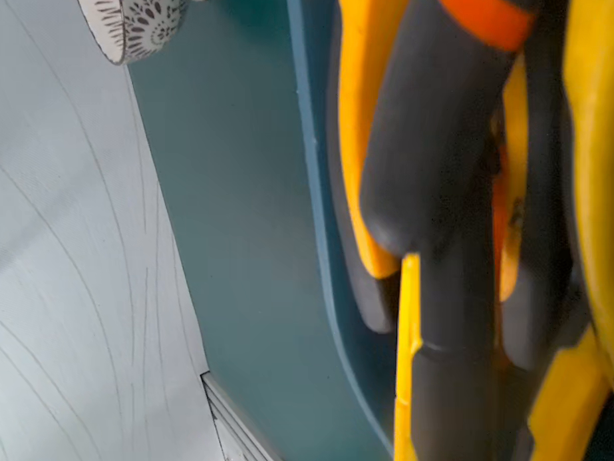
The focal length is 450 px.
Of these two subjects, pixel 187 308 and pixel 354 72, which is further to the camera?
pixel 187 308

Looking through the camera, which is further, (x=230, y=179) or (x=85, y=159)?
(x=85, y=159)

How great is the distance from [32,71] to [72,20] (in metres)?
0.061

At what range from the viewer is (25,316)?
1.984 ft

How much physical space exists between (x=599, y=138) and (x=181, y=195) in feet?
1.613

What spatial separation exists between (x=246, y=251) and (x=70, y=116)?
0.923ft

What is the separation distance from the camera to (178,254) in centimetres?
65.9

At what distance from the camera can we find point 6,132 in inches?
21.94

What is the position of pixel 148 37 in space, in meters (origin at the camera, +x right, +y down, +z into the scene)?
(-0.082, -0.099, 0.301)

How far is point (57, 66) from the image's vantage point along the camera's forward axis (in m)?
0.559

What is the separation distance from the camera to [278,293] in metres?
0.368

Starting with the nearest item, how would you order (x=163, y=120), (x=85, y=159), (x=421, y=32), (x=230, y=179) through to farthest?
(x=421, y=32) → (x=230, y=179) → (x=163, y=120) → (x=85, y=159)

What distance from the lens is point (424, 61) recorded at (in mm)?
65

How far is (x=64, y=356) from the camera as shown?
0.634m

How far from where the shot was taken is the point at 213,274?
503 millimetres

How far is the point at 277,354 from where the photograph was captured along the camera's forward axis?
406mm

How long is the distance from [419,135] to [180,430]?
0.755 meters

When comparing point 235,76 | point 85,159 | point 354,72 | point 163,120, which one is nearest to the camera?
point 354,72

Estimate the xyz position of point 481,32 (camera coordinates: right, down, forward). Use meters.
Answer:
(0.024, -0.026, 0.061)

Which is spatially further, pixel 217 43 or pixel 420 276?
pixel 217 43

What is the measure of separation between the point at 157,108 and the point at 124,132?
10.6 centimetres

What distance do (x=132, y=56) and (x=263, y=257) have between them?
14.5 cm

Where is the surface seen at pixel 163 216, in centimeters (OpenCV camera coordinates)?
(-16.7, -1.3, 64.0)
